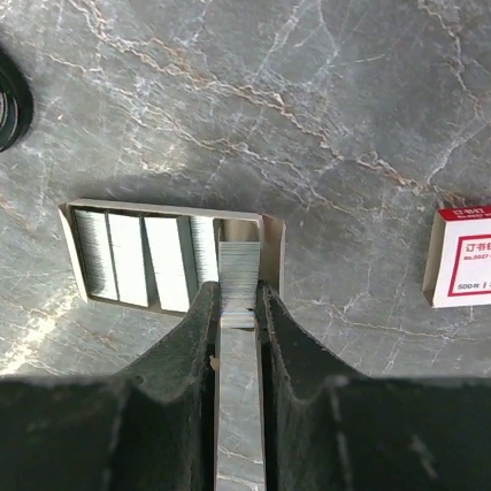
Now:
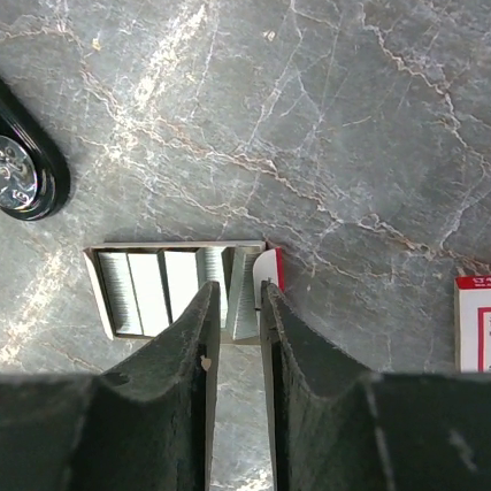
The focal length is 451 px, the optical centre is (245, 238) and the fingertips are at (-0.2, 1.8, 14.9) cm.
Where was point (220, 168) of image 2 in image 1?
[222, 100]
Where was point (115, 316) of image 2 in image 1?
[90, 278]
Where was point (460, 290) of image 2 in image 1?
[447, 221]
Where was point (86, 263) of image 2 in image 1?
[56, 212]
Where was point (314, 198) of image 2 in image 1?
[318, 134]
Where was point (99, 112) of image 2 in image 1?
[76, 25]
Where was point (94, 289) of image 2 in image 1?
[65, 240]
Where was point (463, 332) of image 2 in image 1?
[443, 258]
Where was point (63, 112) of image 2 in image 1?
[26, 21]
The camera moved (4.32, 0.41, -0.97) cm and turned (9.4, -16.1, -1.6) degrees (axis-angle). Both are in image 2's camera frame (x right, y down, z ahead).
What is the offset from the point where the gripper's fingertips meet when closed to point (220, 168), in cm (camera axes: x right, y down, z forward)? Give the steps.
Match in image 1: (222, 100)
Lens distortion: small
Corrected for the turn = (222, 100) rotated by (-9.4, 16.1, 1.6) degrees = (352, 177)
Parallax in x = 352 - 220 = 132 px
Pixels from centre = 352 - 245 = 107 px
Depth = (focal length * move right - pixels from centre * move ahead) / parallax = (451 * 4.32 - 107 * (-0.97)) / 132 = (1948.32 - (-103.79)) / 132 = 2052.11 / 132 = 15.5 cm
Right of the camera = (x - centre x) * depth / focal length = (220 - 245) * 15.5 / 451 = -0.9 cm
Down from the camera = (y - centre y) * depth / focal length = (168 - 238) * 15.5 / 451 = -2.4 cm
From the fingertips = (right, down, depth) - fingertips = (-0.9, -2.4, 15.5) - (-0.2, 1.8, 14.9) = (-0.7, -4.2, 0.6) cm
Is that point where the fingertips would close? no
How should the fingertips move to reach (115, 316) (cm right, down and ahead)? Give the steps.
Match in image 1: (90, 278)
Lens distortion: small
Corrected for the turn = (90, 278) rotated by (-9.4, 16.1, 1.6) degrees = (218, 348)
Parallax in x = 218 - 115 = 103 px
Pixels from centre = 218 - 245 = -27 px
Depth = (focal length * move right - pixels from centre * move ahead) / parallax = (451 * 4.32 - (-27) * (-0.97)) / 103 = (1948.32 - 26.19) / 103 = 1922.13 / 103 = 18.7 cm
Right of the camera = (x - centre x) * depth / focal length = (115 - 245) * 18.7 / 451 = -5.4 cm
Down from the camera = (y - centre y) * depth / focal length = (316 - 238) * 18.7 / 451 = 3.2 cm
From the fingertips = (right, down, depth) - fingertips = (-5.4, 3.2, 18.7) - (-0.2, 1.8, 14.9) = (-5.2, 1.4, 3.8) cm
Is that point where the fingertips would close? no
